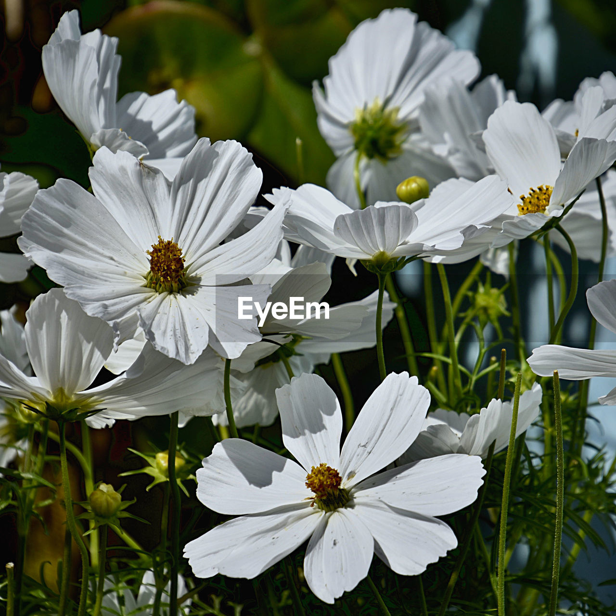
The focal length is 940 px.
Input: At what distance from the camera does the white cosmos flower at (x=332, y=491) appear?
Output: 23.1 cm
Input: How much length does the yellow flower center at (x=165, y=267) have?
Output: 1.3 cm
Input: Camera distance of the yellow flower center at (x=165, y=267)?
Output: 23.5 cm
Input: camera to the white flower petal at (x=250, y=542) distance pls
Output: 22.2 cm
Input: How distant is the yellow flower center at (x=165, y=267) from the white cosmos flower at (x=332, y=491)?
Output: 6.9 cm
